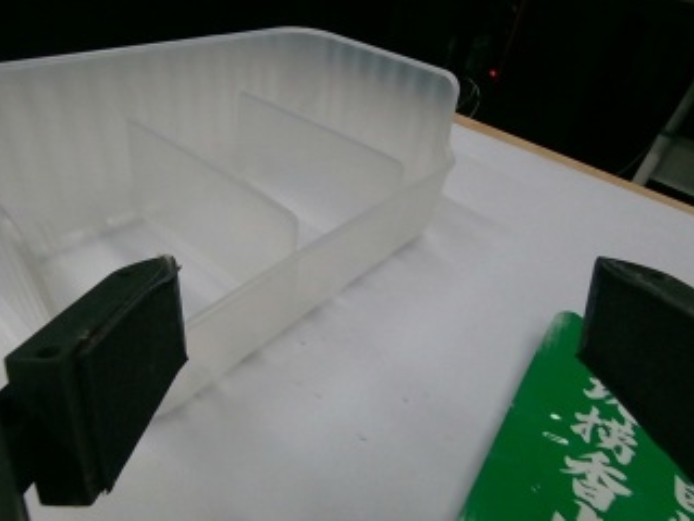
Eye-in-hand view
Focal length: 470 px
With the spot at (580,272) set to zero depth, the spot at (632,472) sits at -113mm.
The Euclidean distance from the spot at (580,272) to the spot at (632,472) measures 139mm.
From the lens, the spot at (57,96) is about 211mm away.
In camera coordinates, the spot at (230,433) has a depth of 179mm.
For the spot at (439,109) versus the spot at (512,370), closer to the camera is the spot at (512,370).
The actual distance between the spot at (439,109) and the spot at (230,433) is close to 201mm.
